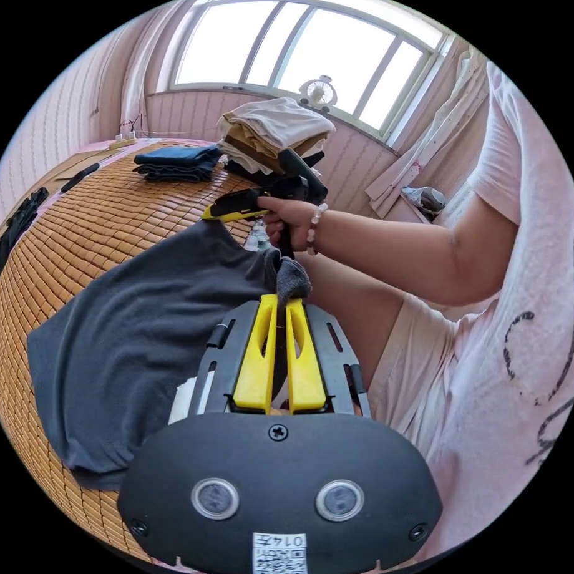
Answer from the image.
Q1. By what amount is pixel column 202, row 191 deeper than pixel column 330, row 272?
A. 28cm B. 9cm C. 50cm D. 16cm
A1. D

Q2. Checking: how far is pixel column 350, row 170 from pixel column 415, row 311?
A. 78cm B. 146cm
A2. B

Q3. Of pixel column 343, row 296 and pixel column 418, row 171, which one is farther from the camera?
A. pixel column 343, row 296 B. pixel column 418, row 171
A3. B

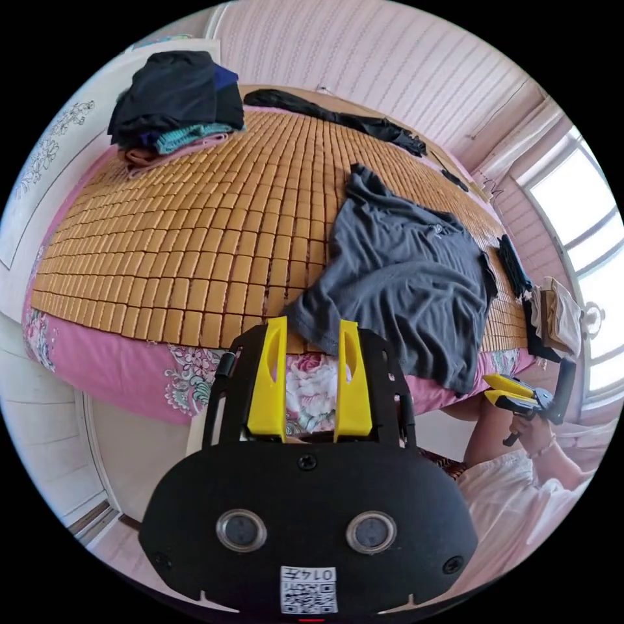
Q4. Checking: how far is pixel column 292, row 290 from pixel column 465, row 322?
A. 33cm B. 53cm C. 20cm
A4. A

Q5. Of pixel column 410, row 201 and pixel column 185, row 206, which one is farther from the camera?
A. pixel column 410, row 201 B. pixel column 185, row 206
A5. A

